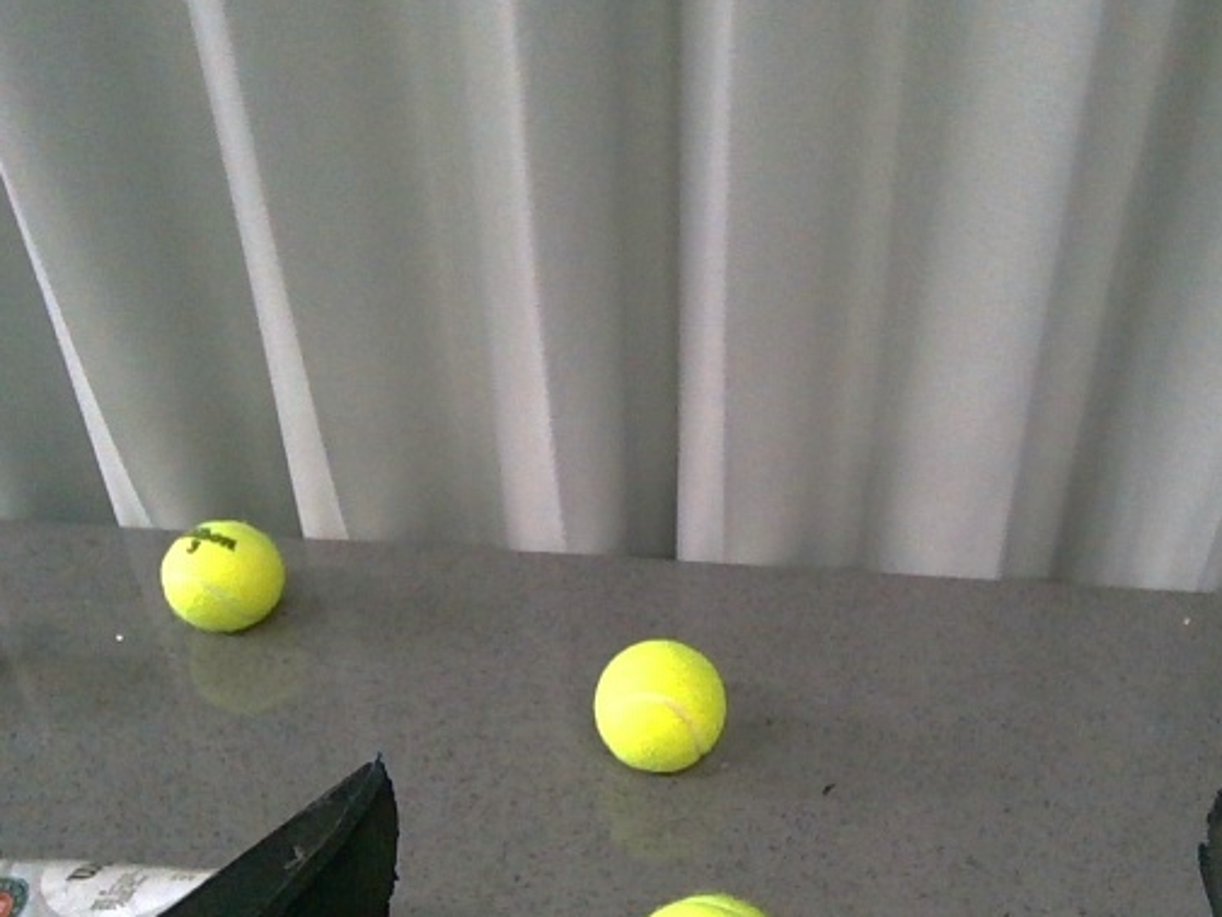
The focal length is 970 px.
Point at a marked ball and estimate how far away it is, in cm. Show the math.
Location: (223, 569)
Endpoints: (198, 525), (247, 625)
Span in pixels = sqrt((247 - 198)^2 + (625 - 525)^2) = 111 px
Physical span: about 6.7 cm
Depth = focal length * physical span / span in pixels = 970 * 6.7 / 111 = 58.5 cm
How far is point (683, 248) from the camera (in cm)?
59.4
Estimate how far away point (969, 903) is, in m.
0.436
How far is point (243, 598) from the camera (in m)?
0.585
